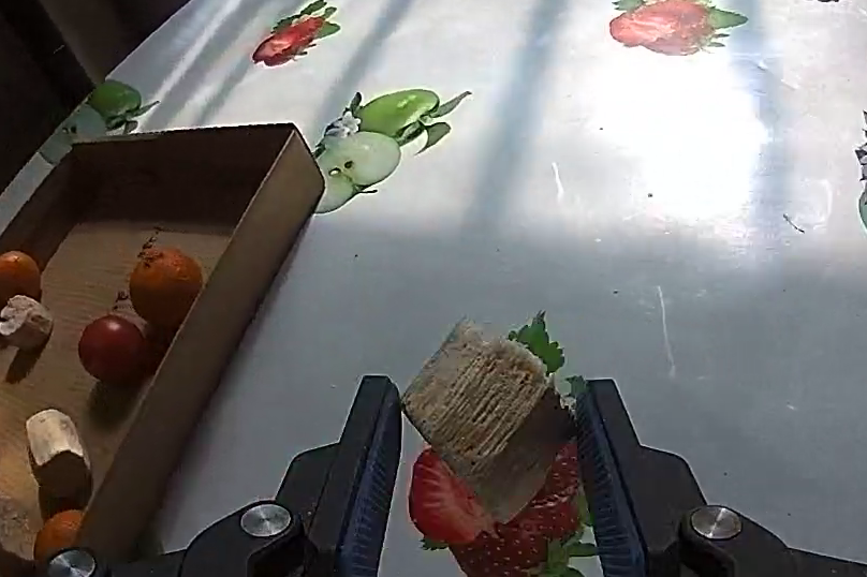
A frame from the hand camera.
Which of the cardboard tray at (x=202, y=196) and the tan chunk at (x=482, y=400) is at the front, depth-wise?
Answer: Closer: the tan chunk
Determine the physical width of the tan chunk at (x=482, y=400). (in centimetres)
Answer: I'd estimate 3 cm.
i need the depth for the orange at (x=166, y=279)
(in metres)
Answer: 0.26 m, roughly.
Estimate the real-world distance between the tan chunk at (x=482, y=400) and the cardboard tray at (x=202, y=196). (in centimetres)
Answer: Best guess: 27 cm.
